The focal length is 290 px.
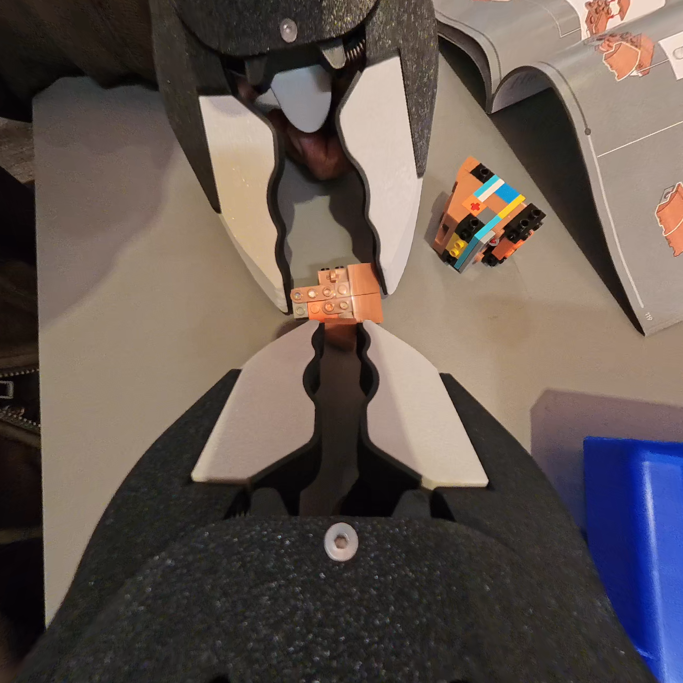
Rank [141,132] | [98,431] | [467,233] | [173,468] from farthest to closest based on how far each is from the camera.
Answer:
[141,132]
[98,431]
[467,233]
[173,468]

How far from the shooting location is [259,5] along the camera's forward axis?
9.3 centimetres

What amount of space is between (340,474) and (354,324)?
79 millimetres

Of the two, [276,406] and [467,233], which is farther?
[467,233]

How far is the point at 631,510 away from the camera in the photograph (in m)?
0.097

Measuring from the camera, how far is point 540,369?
15.4 centimetres

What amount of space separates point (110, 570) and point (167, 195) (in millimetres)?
215

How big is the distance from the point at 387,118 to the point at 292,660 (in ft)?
0.491

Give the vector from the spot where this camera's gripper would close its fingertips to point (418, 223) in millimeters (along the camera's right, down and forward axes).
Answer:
(48, -64, 32)

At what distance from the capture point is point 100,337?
176 mm

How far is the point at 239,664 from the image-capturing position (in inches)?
1.49

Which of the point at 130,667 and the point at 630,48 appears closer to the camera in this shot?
the point at 130,667

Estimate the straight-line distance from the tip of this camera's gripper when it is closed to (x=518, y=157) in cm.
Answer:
16.0

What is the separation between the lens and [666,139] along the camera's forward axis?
14.8cm

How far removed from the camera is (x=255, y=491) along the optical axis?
6.3 centimetres

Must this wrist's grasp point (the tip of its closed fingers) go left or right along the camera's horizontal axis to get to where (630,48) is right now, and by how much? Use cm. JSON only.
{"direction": "right", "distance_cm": 14.7}

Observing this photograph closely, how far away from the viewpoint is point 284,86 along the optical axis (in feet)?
0.398

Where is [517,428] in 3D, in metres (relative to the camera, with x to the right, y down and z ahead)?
(0.091, 0.045, 0.149)

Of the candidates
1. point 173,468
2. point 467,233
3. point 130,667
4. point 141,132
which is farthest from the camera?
point 141,132

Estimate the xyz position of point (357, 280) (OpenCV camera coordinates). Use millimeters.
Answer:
(8, -32, 150)

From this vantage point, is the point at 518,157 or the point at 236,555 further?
the point at 518,157

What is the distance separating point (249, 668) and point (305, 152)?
187mm

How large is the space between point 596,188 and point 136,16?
10.71 inches

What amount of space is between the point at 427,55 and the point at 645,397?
187mm

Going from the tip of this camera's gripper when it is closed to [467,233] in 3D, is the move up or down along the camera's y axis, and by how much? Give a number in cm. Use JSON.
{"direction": "up", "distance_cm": 4.4}

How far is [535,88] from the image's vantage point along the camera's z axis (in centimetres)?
18.4

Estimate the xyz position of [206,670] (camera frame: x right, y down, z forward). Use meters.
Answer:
(-0.018, 0.043, 0.037)
